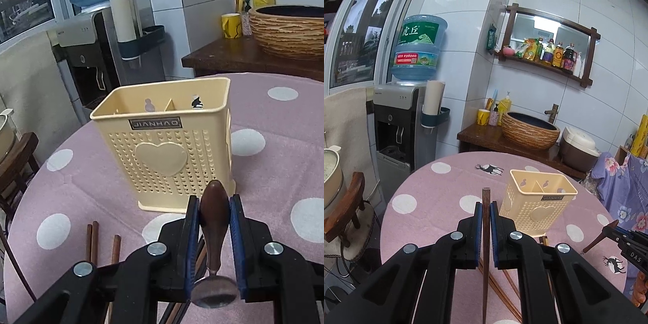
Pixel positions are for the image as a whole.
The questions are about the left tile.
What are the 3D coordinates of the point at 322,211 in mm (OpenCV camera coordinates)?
(194, 67, 249)

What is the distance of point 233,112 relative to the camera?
0.464m

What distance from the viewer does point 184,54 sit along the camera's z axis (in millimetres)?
888

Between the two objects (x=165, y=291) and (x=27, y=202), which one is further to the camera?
(x=27, y=202)

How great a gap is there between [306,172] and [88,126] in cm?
48.4

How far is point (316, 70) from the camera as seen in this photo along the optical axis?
1.734ft

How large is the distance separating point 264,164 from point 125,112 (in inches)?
8.35

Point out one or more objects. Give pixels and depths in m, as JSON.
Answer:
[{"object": "wooden-handled spoon", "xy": [214, 225], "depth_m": 0.115}]

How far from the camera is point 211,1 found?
32.96 inches

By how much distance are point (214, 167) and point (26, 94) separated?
3.153ft

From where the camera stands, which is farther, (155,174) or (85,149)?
(85,149)

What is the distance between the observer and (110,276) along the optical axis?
3.02 inches

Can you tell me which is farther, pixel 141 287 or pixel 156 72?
pixel 156 72

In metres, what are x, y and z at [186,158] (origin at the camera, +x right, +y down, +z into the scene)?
(0.025, -0.004, 0.246)

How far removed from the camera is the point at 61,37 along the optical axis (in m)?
0.864

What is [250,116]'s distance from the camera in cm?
43.8

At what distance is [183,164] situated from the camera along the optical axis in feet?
0.831

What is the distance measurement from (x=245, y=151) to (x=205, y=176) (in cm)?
14.1
